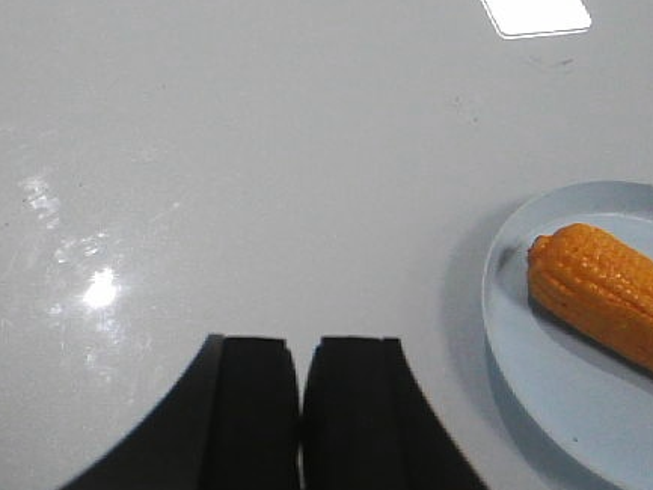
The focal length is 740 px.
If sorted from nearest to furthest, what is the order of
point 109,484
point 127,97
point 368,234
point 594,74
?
point 109,484
point 368,234
point 127,97
point 594,74

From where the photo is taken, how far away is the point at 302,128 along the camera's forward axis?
18.03 inches

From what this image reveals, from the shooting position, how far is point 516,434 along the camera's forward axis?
36.6 cm

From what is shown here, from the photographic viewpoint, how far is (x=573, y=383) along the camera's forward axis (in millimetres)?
381

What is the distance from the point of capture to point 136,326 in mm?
375

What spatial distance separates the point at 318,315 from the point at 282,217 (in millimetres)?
65

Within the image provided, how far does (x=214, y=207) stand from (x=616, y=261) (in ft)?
0.703

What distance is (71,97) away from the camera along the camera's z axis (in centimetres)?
45.3

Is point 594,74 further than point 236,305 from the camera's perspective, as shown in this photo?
Yes

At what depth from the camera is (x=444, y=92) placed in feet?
1.600

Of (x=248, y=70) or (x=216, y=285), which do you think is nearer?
(x=216, y=285)

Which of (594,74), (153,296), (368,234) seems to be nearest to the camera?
(153,296)

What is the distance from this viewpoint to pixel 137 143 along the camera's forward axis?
0.438m

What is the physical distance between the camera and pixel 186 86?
1.534 feet

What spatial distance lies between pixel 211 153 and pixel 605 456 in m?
0.266

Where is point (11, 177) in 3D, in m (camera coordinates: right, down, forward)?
(-0.179, -0.039, 0.416)

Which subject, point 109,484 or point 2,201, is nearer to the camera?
point 109,484

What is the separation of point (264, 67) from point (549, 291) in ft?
0.762

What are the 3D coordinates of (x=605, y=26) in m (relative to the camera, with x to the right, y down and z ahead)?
(0.201, -0.158, 0.541)

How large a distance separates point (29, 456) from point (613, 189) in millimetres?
345

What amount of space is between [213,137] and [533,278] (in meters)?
0.203

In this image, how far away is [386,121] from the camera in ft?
1.539

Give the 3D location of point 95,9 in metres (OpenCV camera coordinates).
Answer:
(-0.157, -0.160, 0.497)
